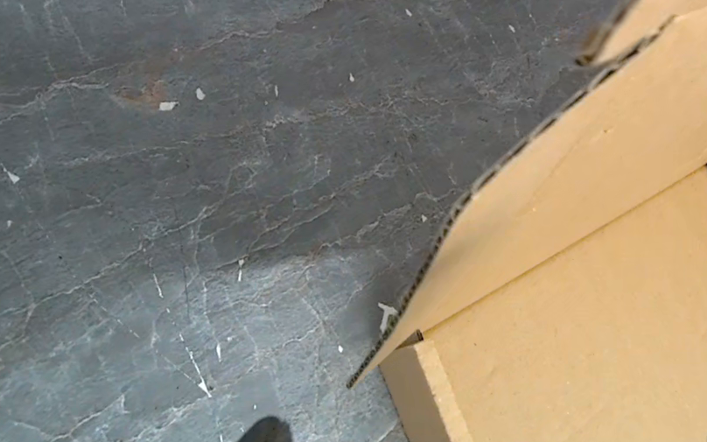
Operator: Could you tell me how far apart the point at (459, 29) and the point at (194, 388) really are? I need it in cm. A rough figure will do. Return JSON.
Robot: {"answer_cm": 22}
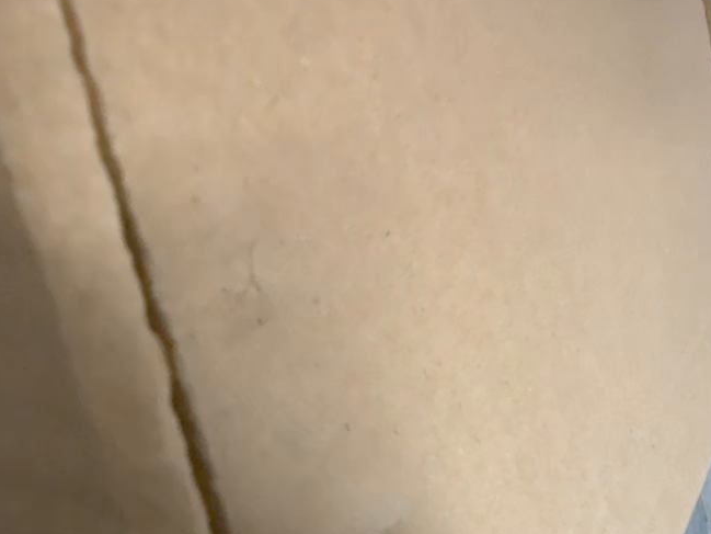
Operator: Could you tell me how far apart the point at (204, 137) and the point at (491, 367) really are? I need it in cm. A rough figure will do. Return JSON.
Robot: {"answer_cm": 5}
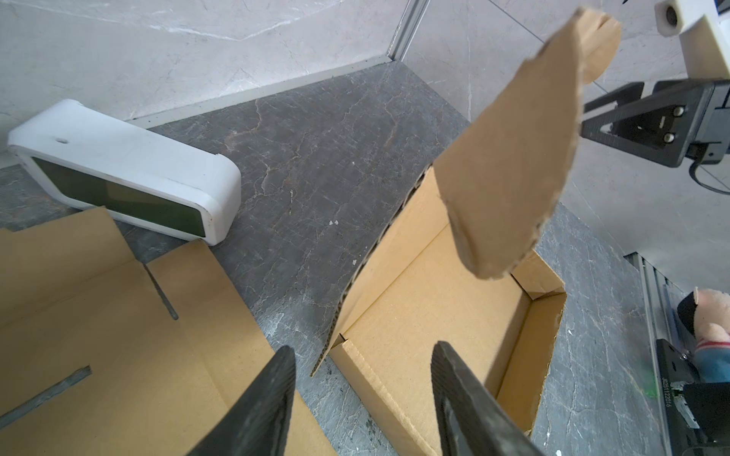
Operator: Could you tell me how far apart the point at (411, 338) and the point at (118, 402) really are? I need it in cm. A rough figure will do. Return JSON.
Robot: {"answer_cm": 24}
